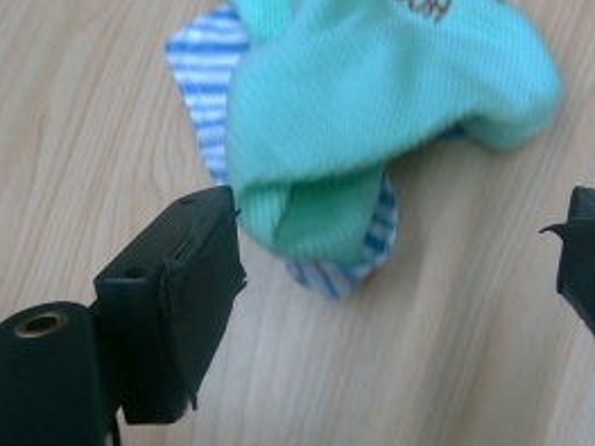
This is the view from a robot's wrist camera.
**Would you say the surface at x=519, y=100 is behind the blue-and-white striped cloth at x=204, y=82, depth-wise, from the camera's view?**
No.

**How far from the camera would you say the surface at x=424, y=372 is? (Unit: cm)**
16.0 centimetres.

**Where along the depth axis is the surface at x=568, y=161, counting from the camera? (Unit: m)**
0.156 metres.

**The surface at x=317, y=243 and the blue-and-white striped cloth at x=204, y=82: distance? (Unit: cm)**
8.0 centimetres.

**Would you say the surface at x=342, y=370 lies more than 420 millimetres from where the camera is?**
No.

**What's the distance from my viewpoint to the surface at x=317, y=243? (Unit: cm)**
14.8 centimetres.

